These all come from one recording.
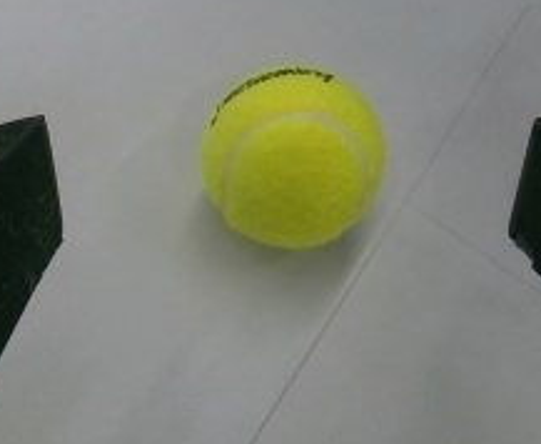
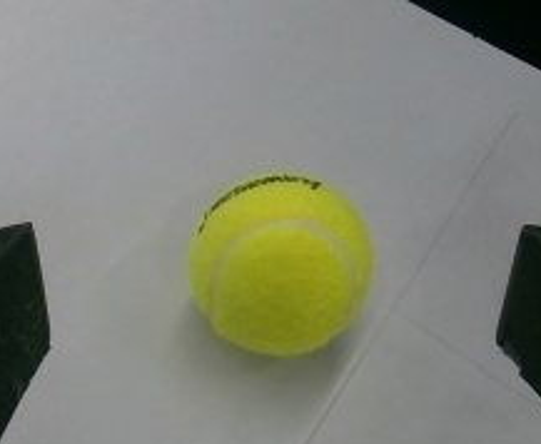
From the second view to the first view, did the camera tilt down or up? down
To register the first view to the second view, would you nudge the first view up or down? down
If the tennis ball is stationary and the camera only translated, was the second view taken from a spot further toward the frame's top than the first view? yes
